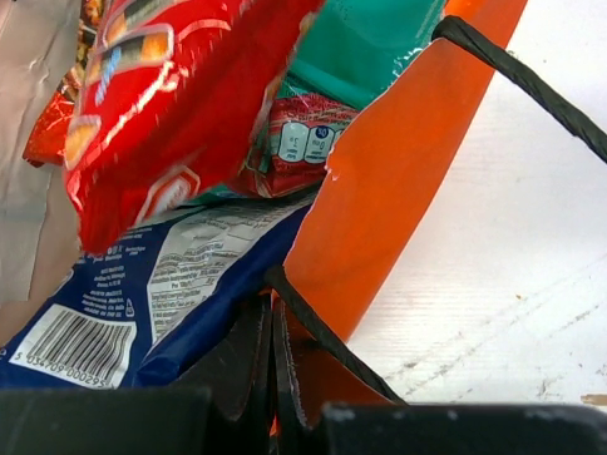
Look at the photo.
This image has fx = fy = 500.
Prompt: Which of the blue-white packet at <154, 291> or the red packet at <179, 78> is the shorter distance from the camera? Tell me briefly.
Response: Looks like the red packet.

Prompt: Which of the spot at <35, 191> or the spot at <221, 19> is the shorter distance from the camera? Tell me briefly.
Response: Looks like the spot at <221, 19>.

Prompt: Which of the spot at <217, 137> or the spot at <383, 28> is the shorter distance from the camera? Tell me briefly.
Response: Looks like the spot at <217, 137>.

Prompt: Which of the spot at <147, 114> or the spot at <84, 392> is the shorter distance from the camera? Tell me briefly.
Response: Looks like the spot at <84, 392>.

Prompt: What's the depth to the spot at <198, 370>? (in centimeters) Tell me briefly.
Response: Maybe 8.7 cm.

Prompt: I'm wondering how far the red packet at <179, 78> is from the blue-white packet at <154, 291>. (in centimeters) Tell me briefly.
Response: About 8.6 cm.

